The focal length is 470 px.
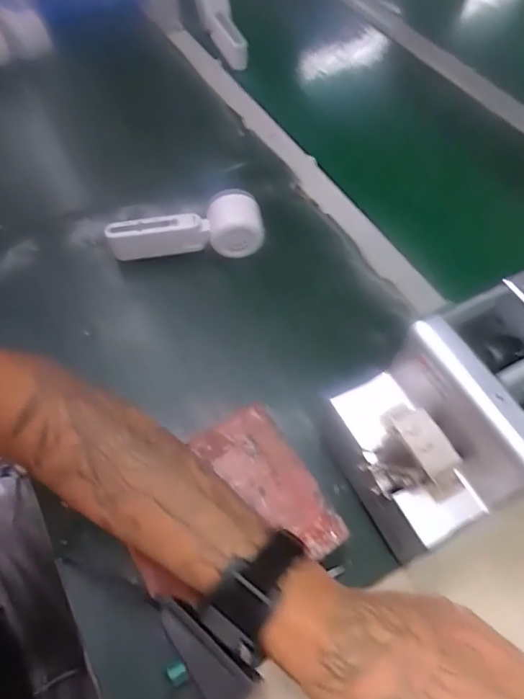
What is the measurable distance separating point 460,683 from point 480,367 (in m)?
0.17

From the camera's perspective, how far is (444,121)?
1220 millimetres

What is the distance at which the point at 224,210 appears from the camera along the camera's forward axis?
0.49m

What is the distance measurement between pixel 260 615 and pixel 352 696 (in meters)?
0.06

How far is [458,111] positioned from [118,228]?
105.6cm

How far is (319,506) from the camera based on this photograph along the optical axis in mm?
360

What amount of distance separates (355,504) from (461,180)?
127.1 centimetres

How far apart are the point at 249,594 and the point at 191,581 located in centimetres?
4.2

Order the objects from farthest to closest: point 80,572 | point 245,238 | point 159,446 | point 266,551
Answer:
1. point 245,238
2. point 80,572
3. point 159,446
4. point 266,551

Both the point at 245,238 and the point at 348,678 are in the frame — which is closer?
the point at 348,678

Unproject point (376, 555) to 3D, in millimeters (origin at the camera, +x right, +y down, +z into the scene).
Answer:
(91, 164, 378)

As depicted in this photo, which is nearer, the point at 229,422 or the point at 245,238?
the point at 229,422

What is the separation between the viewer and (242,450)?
1.256 feet

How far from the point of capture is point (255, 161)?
577mm

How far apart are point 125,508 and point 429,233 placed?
1421 millimetres

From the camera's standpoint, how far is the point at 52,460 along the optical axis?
0.933 feet

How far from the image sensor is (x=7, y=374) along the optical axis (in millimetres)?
296

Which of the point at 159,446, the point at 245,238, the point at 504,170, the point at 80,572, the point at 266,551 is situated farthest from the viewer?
the point at 504,170

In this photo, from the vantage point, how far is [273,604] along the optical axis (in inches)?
9.97

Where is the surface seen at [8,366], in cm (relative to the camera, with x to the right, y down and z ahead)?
(-16.2, 1.1, 30.2)

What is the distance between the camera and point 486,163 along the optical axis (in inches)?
51.62

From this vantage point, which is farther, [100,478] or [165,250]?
[165,250]

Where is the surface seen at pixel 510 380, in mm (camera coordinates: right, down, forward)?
(169, 21, 322)
